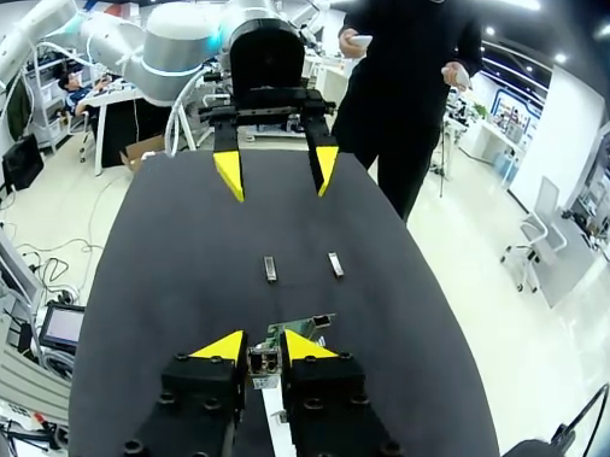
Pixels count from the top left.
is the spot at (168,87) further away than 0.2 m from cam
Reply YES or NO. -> YES
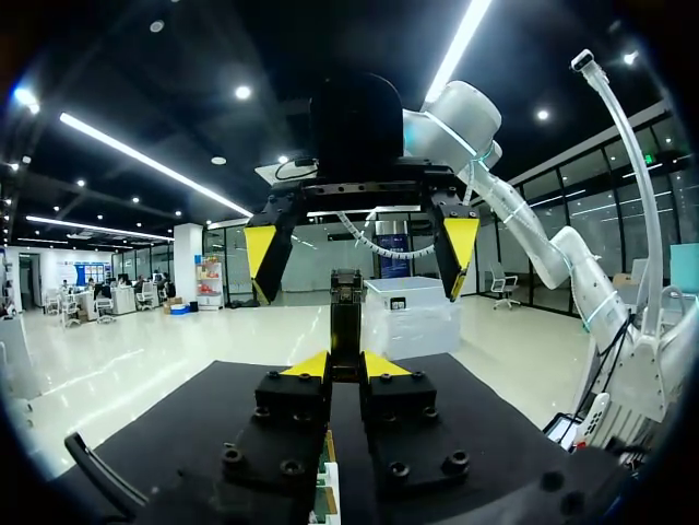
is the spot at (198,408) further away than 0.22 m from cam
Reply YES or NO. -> YES
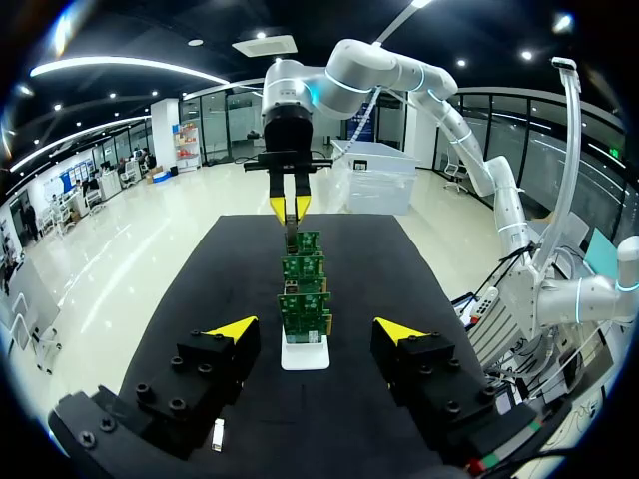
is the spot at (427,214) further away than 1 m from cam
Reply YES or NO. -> YES
